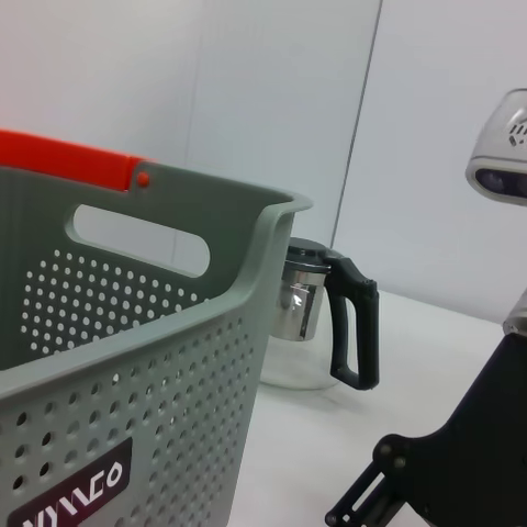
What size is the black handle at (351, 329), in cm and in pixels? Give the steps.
True size ≈ 10.6 cm
Edge pixels: (351, 261), (351, 387)
Apparent size = 387 − 261 = 126 px
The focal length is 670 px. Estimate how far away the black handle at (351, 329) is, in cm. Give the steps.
Distance = focal length × true size ÷ apparent size = 670 × 10.6 ÷ 126 = 56.4 cm
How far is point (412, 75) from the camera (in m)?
0.90
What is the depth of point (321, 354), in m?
0.60
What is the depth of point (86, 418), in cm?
21.7
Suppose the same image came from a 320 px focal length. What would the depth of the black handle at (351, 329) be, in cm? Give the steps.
Distance = focal length × true size ÷ apparent size = 320 × 10.6 ÷ 126 = 26.9 cm
